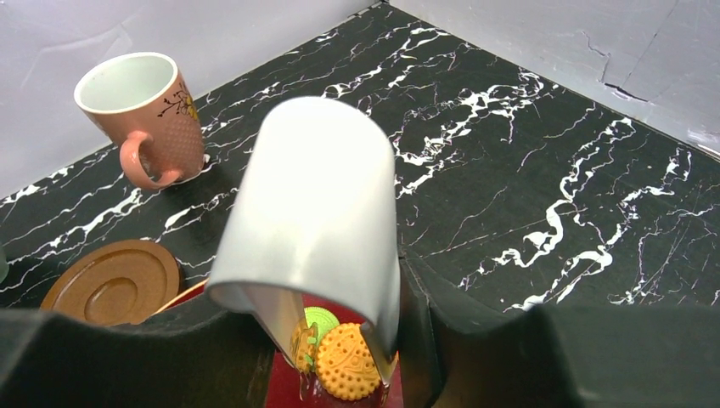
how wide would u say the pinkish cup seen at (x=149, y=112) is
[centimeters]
7.3 cm

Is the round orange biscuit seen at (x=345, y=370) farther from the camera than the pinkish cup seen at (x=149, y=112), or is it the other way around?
the pinkish cup

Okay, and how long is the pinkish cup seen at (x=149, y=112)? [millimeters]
118 mm

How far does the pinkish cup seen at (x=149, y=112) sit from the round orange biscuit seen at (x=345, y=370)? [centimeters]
24.4 cm

